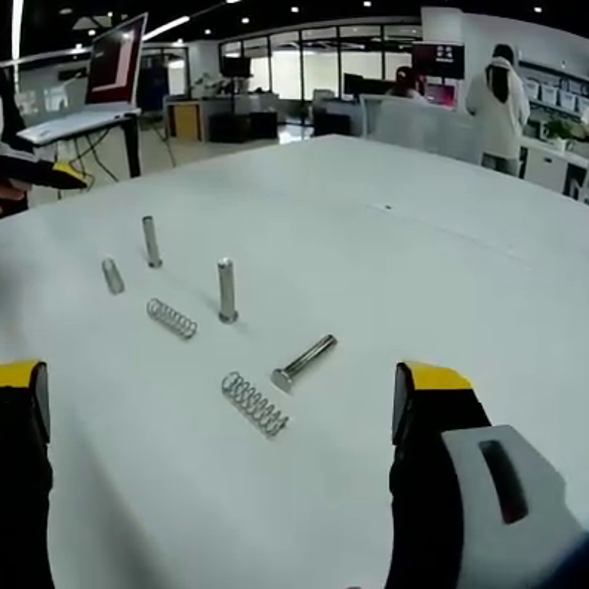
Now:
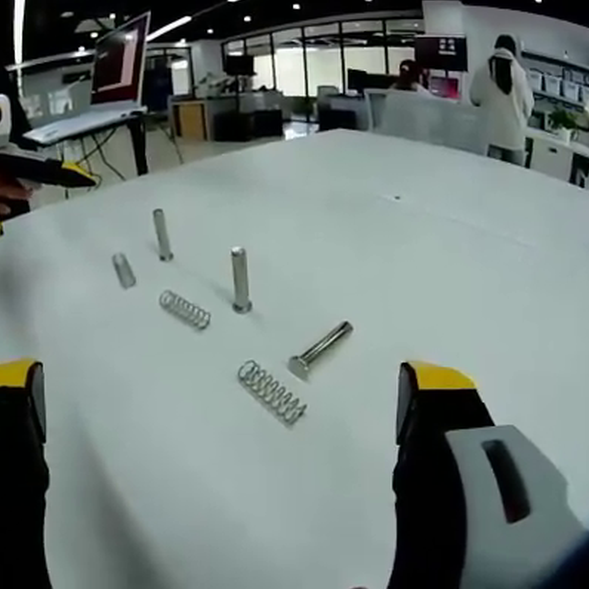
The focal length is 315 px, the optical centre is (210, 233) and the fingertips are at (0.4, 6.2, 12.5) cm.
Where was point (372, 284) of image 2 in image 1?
[359, 295]
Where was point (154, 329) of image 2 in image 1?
[142, 336]
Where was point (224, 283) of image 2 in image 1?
[211, 292]
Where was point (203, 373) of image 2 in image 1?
[190, 383]
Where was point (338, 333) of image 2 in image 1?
[323, 345]
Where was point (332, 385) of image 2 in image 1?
[315, 398]
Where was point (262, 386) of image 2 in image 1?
[245, 398]
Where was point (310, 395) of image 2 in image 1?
[292, 408]
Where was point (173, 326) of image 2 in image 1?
[160, 334]
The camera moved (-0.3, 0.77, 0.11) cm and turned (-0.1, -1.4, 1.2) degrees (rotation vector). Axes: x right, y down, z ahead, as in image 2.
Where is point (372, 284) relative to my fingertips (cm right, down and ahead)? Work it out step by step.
In image 1: (359, 295)
Lens distortion: too large to triangulate
Depth by eye ≈ 26.6 cm
Right of the camera ≈ 15.2 cm
Down from the camera ≈ 4.8 cm
From the fingertips = (right, down, depth) - fingertips = (15.2, 4.8, 26.6) - (0.4, 6.2, 12.5) = (14.8, -1.4, 14.1) cm
Would the fingertips close on that exact spot? no
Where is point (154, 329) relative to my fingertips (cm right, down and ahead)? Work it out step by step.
In image 1: (142, 336)
Lens distortion: small
With the camera's turn undone = (142, 336) rotated by (0.1, 1.4, -1.2) degrees = (152, 336)
Disparity in y = 336 - 329 = 7 px, too small to triangulate
Depth by eye ≈ 25.0 cm
Right of the camera ≈ -4.6 cm
Down from the camera ≈ 8.0 cm
From the fingertips = (right, down, depth) - fingertips = (-4.6, 8.0, 25.0) - (0.4, 6.2, 12.5) = (-5.0, 1.8, 12.5) cm
Would the fingertips close on that exact spot? no
